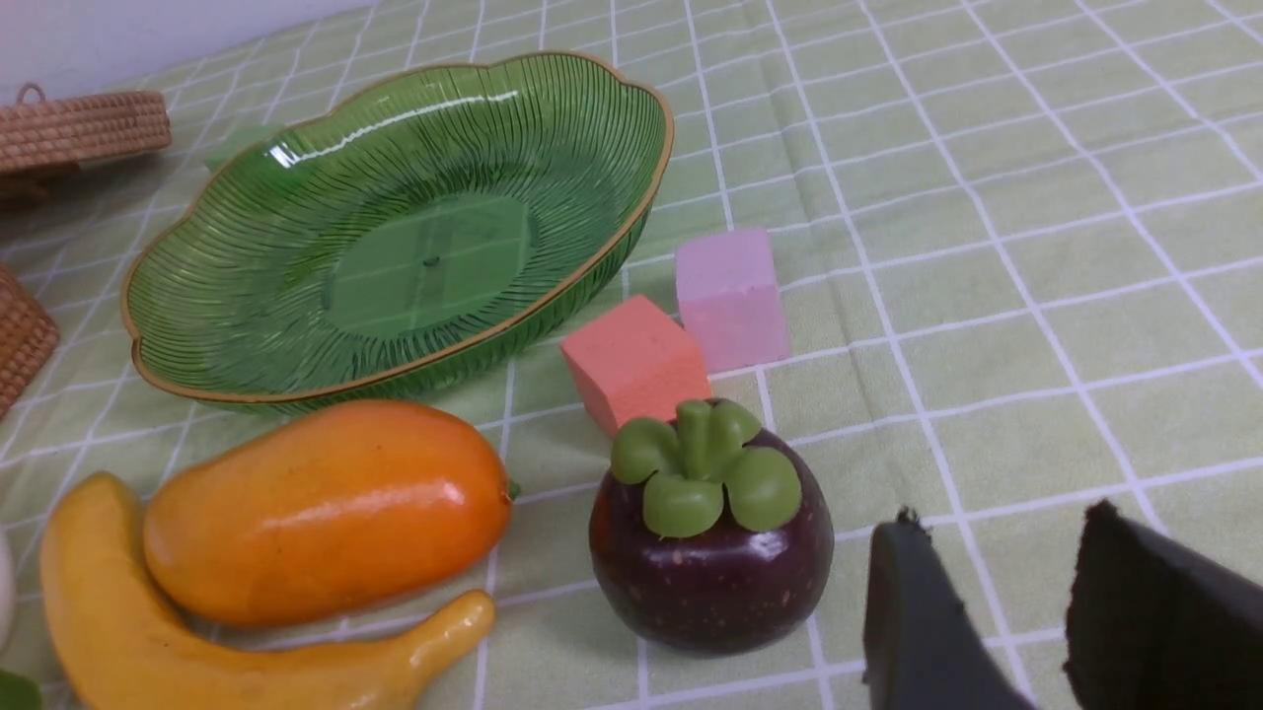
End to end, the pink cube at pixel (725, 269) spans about 49 mm.
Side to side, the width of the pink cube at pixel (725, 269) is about 34 mm.
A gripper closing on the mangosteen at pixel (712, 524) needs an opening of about 61 mm.
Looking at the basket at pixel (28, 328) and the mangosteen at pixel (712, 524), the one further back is the basket.
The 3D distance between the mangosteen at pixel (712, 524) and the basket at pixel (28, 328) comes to 412 mm.
